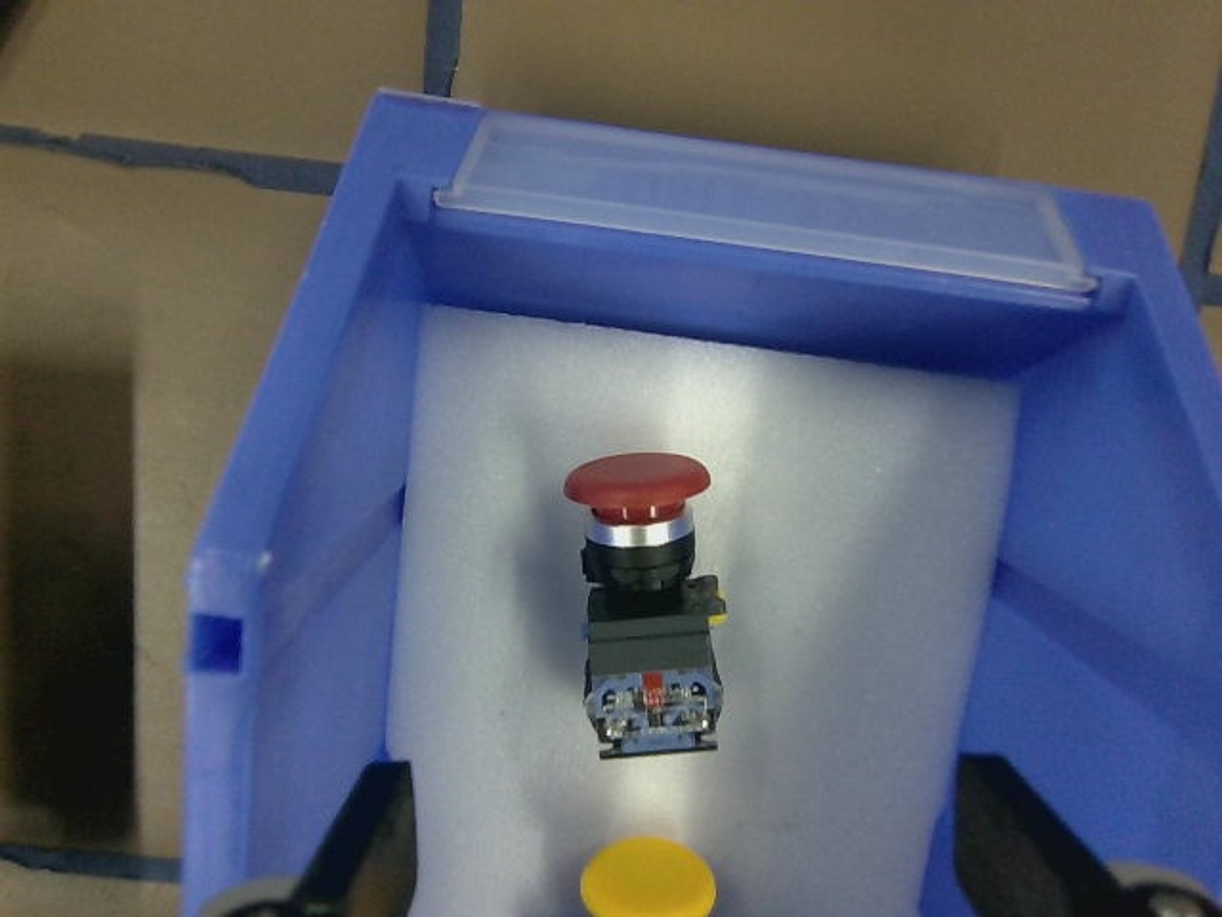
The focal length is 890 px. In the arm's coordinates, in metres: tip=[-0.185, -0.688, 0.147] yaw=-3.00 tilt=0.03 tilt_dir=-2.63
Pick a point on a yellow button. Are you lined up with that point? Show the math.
Yellow button: at (642, 877)
Going straight down, the gripper lands at: (654, 649)
Error right in the image ≈ -0.004 m
Error up in the image ≈ -0.073 m
Image right, in the arm's axes = (cos(yaw), sin(yaw)) = (cos(-3.00), sin(-3.00)) = (-0.990, -0.141)
Image up, in the arm's axes = (-sin(yaw), cos(yaw)) = (0.141, -0.990)
Move = error right × image right + error up × image up = -0.004 × (-0.990, -0.141) + (-0.073) × (0.141, -0.990) = (-0.006, 0.073) m
Target = tip + move = (-0.185, -0.688) + (-0.006, 0.073) = (-0.191, -0.615) m
Distance to move = √((-0.006)² + 0.073²) = 0.073 m
Lined up (within 0.02 m)? 0.073 ≥ 0.02, so no
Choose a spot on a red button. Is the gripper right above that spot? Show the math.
Red button: at (634, 488)
Going straight down, the gripper lands at: (654, 649)
Error right in the image ≈ -0.005 m
Error up in the image ≈ 0.044 m
Image right, in the arm's axes = (cos(yaw), sin(yaw)) = (cos(-3.00), sin(-3.00)) = (-0.990, -0.141)
Image up, in the arm's axes = (-sin(yaw), cos(yaw)) = (0.141, -0.990)
Move = error right × image right + error up × image up = -0.005 × (-0.990, -0.141) + 0.044 × (0.141, -0.990) = (0.011, -0.043) m
Target = tip + move = (-0.185, -0.688) + (0.011, -0.043) = (-0.174, -0.731) m
Distance to move = √(0.011² + (-0.043)²) = 0.044 m
Lined up (within 0.02 m)? 0.044 ≥ 0.02, so no
